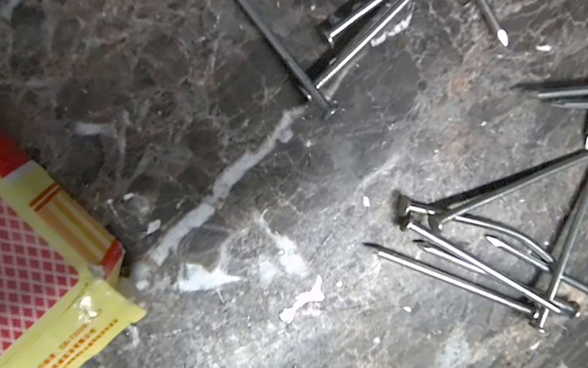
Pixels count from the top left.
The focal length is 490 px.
Tell me how far into the scene the spot at pixel (35, 204) sits, measured from the camera. (Unit: centimeters) Answer in JSON.
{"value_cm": 13.4}
Estimate the camera's range to the spot at pixel (229, 310). (Unit: centimeters) Answer in JSON.
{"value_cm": 16.9}
From where this photo was taken, how far away is the spot at pixel (524, 129) in centimeters? Answer in JSON.
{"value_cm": 17.9}
Does the spot at pixel (62, 241) fall at a range of less than 22 cm from the camera? Answer in JSON.
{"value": true}
Distance of the spot at pixel (423, 166) from the lens in centimeters? Answer in JSON.
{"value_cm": 17.4}
what depth is the spot at pixel (523, 302) at
(Unit: centimeters) Answer in JSON.
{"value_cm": 18.9}
How far is the spot at pixel (35, 204) located from the spot at pixel (524, 129) in centimeters? Answer in JSON.
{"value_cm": 16.1}
Depth of the spot at pixel (477, 218) from the viewer in centimeters? Answer in JSON.
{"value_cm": 17.9}
